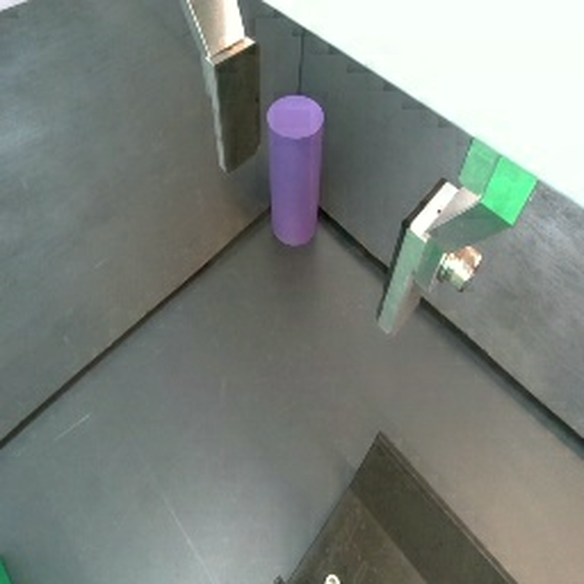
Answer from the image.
open gripper how much for the matte purple cylinder? I need it in cm.
4.6
